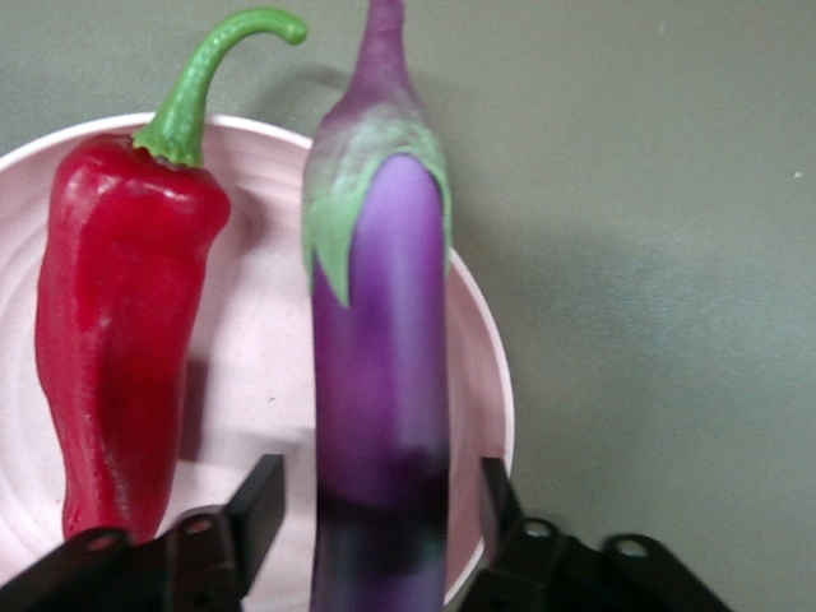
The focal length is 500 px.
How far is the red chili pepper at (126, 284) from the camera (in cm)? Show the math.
Actual size ≈ 13.2 cm
Edges: (66, 492), (196, 49)
Apparent size = √((196 − 66)² + (492 − 49)²) = 462 px
Distance from the camera = focal length × actual size ÷ apparent size = 500 × 13.2 ÷ 462 = 14.3 cm
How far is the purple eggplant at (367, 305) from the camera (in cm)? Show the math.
Actual size ≈ 3.1 cm
Edges: (313, 305), (444, 305)
Apparent size = 444 − 313 = 131 px
Distance from the camera = focal length × actual size ÷ apparent size = 500 × 3.1 ÷ 131 = 11.8 cm
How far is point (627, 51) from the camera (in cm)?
16.8
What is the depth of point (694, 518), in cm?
20.0
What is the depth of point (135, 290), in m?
0.130
